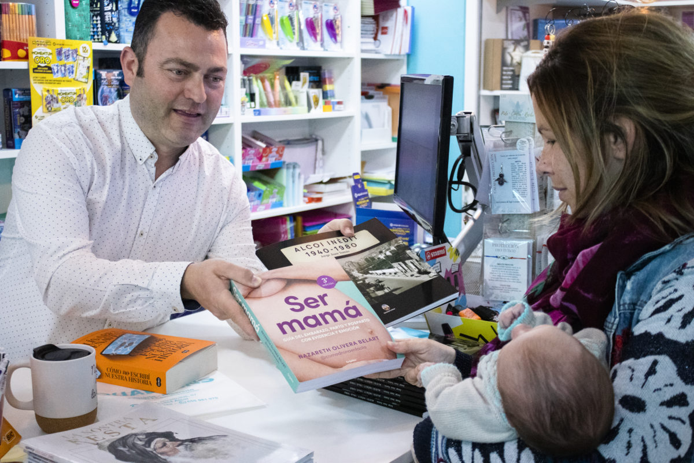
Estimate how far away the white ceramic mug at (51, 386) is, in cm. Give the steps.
Edges: (5, 388), (97, 388)
True span ≈ 14.2 cm
Span in pixels = 97 − 5 = 92 px
Focal length ≈ 640 px
Distance = focal length × true span ÷ span in pixels = 640 × 14.2 ÷ 92 = 98.8 cm
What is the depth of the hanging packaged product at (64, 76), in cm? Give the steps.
Edges: (33, 36), (33, 126)
True span ≈ 35.7 cm
Span in pixels = 126 − 36 = 90 px
Distance = focal length × true span ÷ span in pixels = 640 × 35.7 ÷ 90 = 253.9 cm
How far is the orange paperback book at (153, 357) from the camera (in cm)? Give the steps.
Edges: (72, 342), (217, 361)
True span ≈ 27.7 cm
Span in pixels = √((217 − 72)² + (361 − 342)²) = 146 px
Distance = focal length × true span ÷ span in pixels = 640 × 27.7 ÷ 146 = 121.4 cm
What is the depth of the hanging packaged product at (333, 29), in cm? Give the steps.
Edges: (331, 2), (332, 50)
True span ≈ 29.2 cm
Span in pixels = √((332 − 331)² + (50 − 2)²) = 48 px
Distance = focal length × true span ÷ span in pixels = 640 × 29.2 ÷ 48 = 389.3 cm
